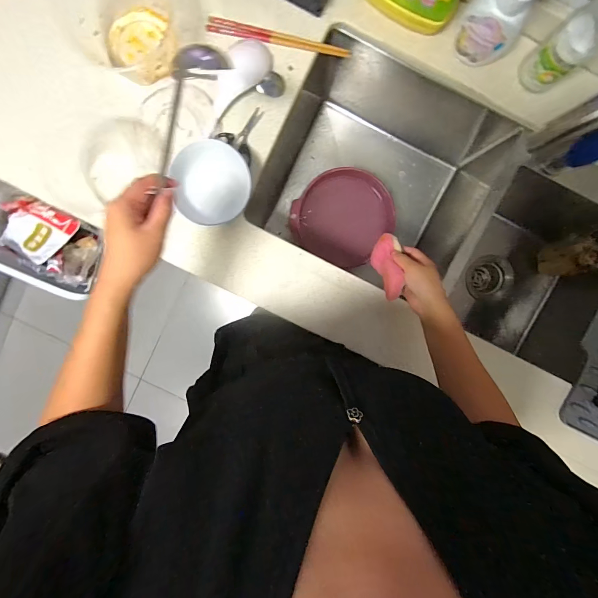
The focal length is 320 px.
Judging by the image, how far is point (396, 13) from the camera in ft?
1.669

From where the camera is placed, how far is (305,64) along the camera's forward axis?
0.534 m

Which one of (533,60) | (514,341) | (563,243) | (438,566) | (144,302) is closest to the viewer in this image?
(438,566)

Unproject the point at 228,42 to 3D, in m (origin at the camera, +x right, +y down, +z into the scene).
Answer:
(-0.114, -0.410, 0.524)

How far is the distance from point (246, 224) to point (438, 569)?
493mm

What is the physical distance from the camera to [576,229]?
67.2cm

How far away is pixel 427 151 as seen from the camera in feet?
2.582

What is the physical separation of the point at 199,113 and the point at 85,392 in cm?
45.3

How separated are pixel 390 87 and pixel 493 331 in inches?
23.90

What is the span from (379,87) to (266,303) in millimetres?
500

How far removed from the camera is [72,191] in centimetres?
53.9

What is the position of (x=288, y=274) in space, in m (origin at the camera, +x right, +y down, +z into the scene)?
(-0.020, -0.042, 0.566)

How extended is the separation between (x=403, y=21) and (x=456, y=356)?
521 mm

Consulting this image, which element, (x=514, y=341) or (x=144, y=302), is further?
(x=144, y=302)

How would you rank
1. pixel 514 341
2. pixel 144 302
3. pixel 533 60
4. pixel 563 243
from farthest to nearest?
pixel 144 302 → pixel 514 341 → pixel 563 243 → pixel 533 60

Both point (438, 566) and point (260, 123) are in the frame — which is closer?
point (438, 566)

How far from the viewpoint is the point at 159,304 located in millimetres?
1238

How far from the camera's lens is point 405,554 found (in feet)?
0.574

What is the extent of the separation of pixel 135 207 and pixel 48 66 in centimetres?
43.5

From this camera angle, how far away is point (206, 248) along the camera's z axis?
1.821 ft

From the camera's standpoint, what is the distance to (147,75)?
20.44 inches

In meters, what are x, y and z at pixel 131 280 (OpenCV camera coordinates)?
(-0.168, -0.019, 0.319)

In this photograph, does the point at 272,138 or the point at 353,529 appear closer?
the point at 353,529
